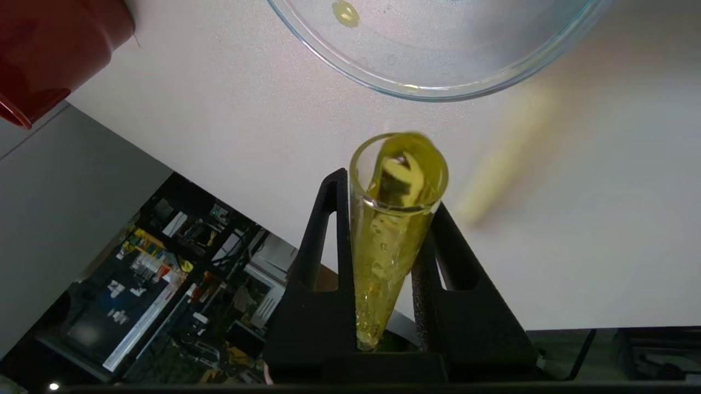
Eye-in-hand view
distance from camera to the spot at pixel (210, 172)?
15.9 inches

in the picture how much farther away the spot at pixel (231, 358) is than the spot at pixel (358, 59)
99.1 inches

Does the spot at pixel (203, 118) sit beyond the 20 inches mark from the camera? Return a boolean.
false

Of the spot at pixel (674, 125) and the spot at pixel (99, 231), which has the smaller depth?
the spot at pixel (674, 125)

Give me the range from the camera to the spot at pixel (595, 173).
5.6 inches

